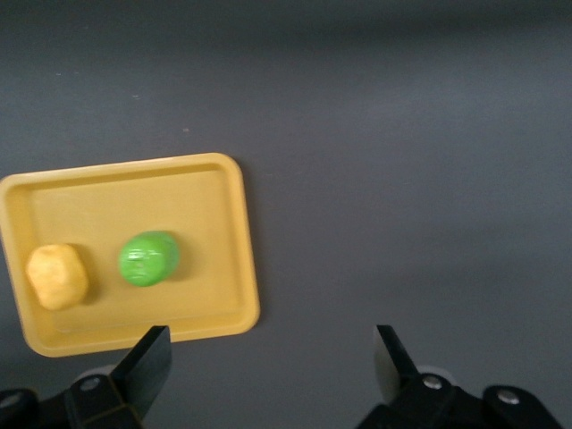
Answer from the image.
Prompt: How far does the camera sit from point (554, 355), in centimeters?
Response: 59.0 cm or so.

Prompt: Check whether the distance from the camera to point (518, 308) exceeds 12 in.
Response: yes

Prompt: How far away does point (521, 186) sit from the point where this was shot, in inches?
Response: I'd estimate 21.3 in.

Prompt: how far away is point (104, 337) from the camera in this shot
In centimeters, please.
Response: I'd say 50.3 cm.

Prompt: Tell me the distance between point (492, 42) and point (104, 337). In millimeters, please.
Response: I get 718 mm.

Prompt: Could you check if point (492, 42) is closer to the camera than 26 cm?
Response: no

